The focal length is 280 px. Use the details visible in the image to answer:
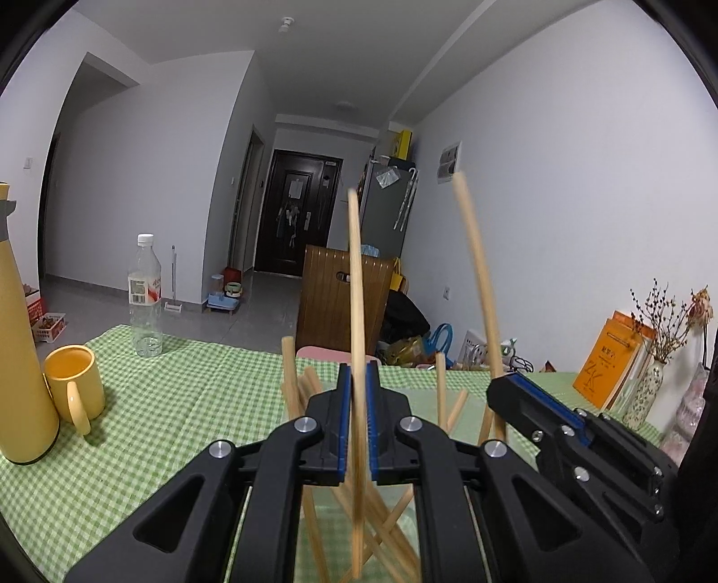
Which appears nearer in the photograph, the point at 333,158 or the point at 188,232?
the point at 188,232

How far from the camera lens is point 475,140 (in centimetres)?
159.4

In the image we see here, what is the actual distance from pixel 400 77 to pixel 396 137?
92.7 centimetres

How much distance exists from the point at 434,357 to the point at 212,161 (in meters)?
2.44

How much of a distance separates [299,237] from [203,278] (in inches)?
92.14

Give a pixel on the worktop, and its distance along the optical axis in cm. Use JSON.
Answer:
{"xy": [189, 404], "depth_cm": 33.3}

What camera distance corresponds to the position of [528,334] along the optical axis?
3.457 ft

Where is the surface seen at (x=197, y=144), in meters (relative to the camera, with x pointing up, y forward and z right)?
(1.462, 1.925, -1.467)

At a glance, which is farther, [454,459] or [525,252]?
[525,252]

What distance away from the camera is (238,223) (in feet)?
11.12

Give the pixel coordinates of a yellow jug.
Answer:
(23, 359)

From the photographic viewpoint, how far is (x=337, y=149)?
410.4cm

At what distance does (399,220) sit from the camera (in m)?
2.90

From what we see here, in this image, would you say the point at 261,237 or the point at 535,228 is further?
the point at 261,237

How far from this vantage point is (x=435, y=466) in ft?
0.20

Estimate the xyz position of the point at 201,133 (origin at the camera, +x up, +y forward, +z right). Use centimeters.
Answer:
(156.6, 190.0, -143.4)

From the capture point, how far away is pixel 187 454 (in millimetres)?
251

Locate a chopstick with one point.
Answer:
[355,269]

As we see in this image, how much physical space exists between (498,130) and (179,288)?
2.94 metres

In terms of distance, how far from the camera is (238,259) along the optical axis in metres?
3.51

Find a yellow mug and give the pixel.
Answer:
(74, 381)

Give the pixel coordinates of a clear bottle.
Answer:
[145, 296]
